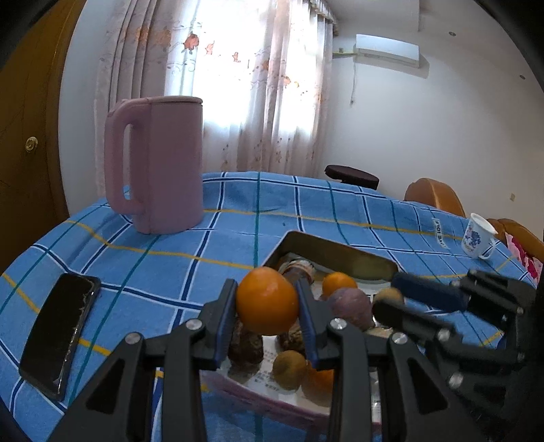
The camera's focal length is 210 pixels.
what depth is pixel x=233, y=139 at
I need it in centimetres. Number only.
Answer: 119.0
Which one is closer to the lens, pixel x=424, y=340 or pixel x=413, y=137, in this image?
Answer: pixel x=424, y=340
Now determine: pixel x=223, y=127 or pixel x=241, y=359, which is farther from the camera?
Answer: pixel x=223, y=127
Tell which is farther away: pixel x=366, y=115 or pixel x=308, y=342.
Answer: pixel x=366, y=115
